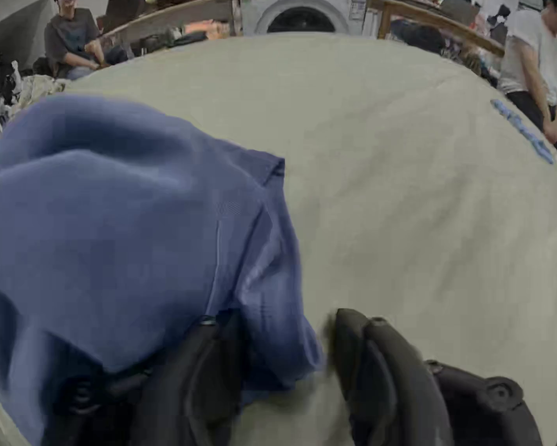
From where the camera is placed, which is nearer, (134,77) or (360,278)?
(360,278)

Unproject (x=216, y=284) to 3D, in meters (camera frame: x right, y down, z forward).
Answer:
(-0.029, 0.029, 0.098)

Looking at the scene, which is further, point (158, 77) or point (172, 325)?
point (158, 77)

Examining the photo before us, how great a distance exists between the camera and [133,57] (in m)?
1.052

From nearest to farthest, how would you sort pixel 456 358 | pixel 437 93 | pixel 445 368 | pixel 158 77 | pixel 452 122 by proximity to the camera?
pixel 445 368
pixel 456 358
pixel 452 122
pixel 437 93
pixel 158 77

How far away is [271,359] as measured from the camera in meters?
0.083

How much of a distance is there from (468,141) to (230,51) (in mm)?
481

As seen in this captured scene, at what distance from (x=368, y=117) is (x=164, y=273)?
0.712 ft

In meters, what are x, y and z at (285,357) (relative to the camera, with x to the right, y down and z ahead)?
(0.002, 0.056, 0.082)

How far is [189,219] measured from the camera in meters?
0.106

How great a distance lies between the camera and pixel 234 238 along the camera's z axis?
0.109 metres

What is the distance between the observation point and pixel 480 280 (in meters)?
0.102

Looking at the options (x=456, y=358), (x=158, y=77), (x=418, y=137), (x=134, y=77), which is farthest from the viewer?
(x=134, y=77)

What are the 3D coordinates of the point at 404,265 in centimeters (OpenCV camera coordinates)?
(7.2, 2.5, 11.4)

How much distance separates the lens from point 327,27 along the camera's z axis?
0.785 m

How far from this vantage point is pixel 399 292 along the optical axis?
0.106 meters

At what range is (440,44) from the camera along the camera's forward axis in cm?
105.6

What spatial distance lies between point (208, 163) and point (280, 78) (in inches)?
8.21

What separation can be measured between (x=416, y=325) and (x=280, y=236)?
0.088m

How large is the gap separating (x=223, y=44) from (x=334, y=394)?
706mm

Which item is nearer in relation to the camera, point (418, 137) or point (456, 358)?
point (456, 358)

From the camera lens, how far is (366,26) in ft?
2.418

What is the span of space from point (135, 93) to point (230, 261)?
0.373 meters
